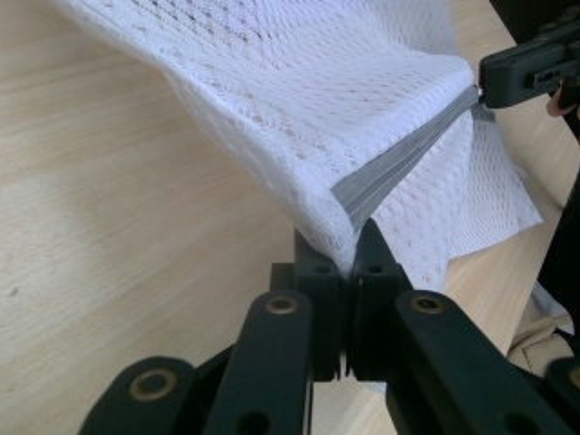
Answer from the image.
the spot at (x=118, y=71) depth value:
14.8 centimeters
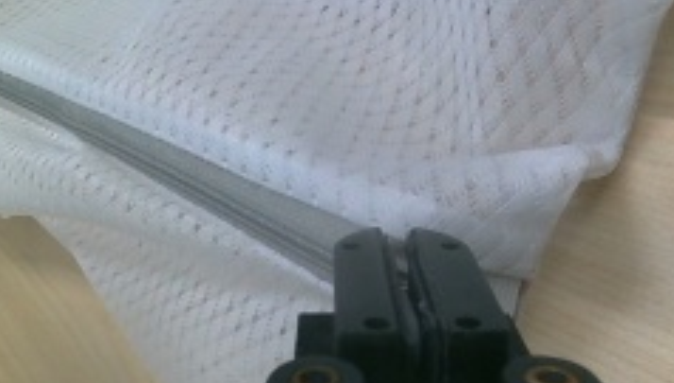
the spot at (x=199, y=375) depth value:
18.1 centimeters
